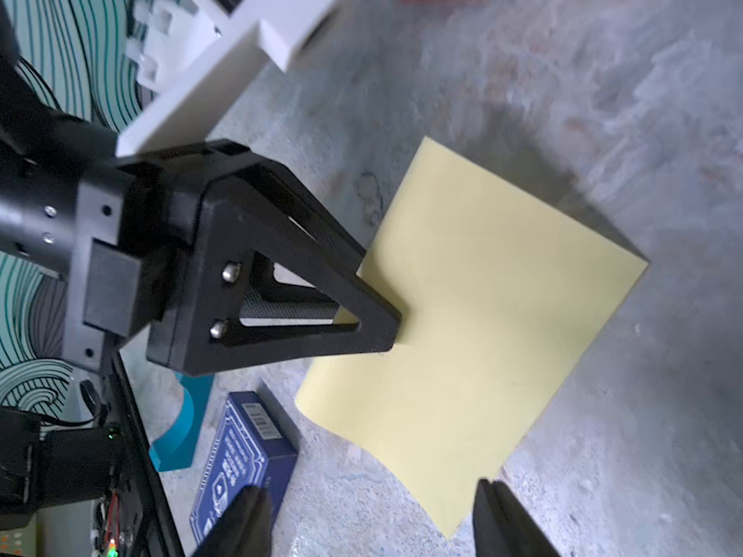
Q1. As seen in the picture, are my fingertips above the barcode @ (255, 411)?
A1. Nope.

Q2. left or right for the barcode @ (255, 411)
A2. The answer is left.

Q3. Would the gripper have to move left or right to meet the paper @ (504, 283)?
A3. I'm going with right.

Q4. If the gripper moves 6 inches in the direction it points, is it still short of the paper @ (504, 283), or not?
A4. nope

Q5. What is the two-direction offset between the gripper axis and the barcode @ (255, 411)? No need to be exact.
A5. You'd move 3 inches left and 4 inches down.

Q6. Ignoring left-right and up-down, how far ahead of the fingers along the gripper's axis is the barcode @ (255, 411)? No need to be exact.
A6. 5 inches.

